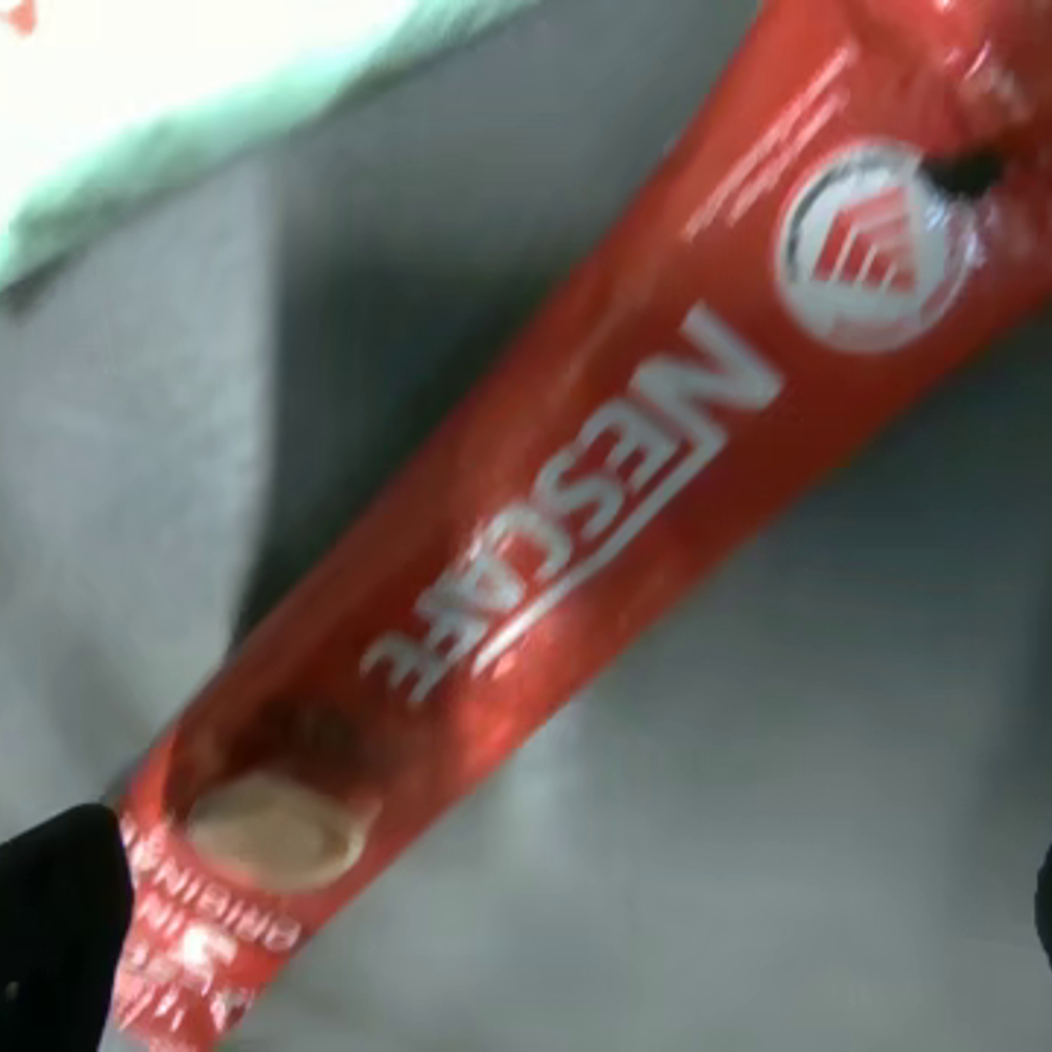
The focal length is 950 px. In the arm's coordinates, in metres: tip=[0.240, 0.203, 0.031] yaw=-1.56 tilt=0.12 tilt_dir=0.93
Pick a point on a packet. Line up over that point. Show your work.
Packet: at (936, 147)
Where the gripper would land: (578, 789)
Offset right in the image ≈ 0.028 m
Offset up in the image ≈ 0.067 m
Image right, in the arm's axes = (cos(yaw), sin(yaw)) = (cos(-1.56), sin(-1.56)) = (0.011, -1.000)
Image up, in the arm's axes = (-sin(yaw), cos(yaw)) = (1.000, 0.011)
Move = offset right · image right + offset up · image up = 0.028 · (0.011, -1.000) + 0.067 · (1.000, 0.011) = (0.067, -0.027) m
Goal = tip + move = (0.240, 0.203) + (0.067, -0.027) = (0.307, 0.176) m
Length of the move = √(0.067² + (-0.027)²) = 0.072 m
Lined up already (within 0.02 m)? 0.072 ≥ 0.02, so no
